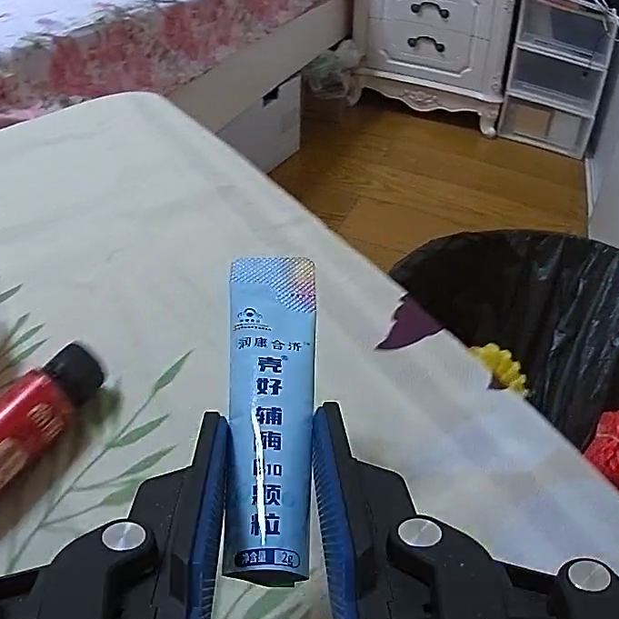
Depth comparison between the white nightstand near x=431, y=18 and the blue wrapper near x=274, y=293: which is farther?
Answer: Between the white nightstand near x=431, y=18 and the blue wrapper near x=274, y=293, the more distant from the lens is the white nightstand.
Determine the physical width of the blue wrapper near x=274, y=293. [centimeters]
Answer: The real width of the blue wrapper near x=274, y=293 is roughly 1.7 cm.
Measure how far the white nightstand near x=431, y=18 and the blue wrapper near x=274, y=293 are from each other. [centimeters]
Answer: The 3D distance between the white nightstand near x=431, y=18 and the blue wrapper near x=274, y=293 comes to 172.1 cm.
